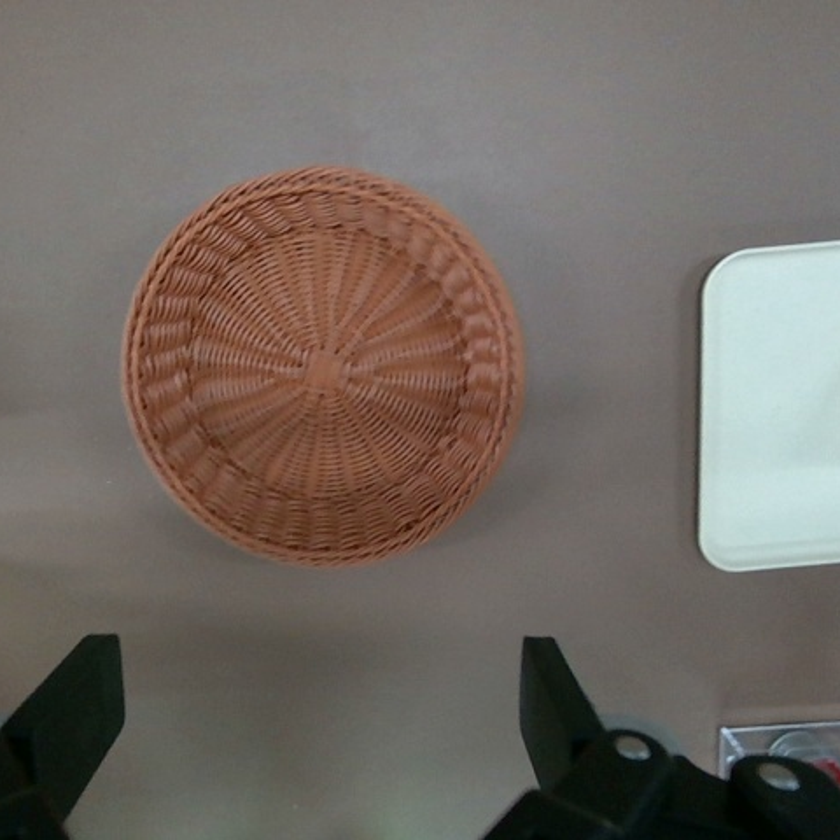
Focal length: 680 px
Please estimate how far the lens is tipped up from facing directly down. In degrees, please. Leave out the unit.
12
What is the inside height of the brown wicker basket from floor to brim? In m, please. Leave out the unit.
0.05
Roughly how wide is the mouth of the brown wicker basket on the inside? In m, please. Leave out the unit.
0.27
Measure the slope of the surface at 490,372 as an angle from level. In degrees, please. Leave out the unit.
62
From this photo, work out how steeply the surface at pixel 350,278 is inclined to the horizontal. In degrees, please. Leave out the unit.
3
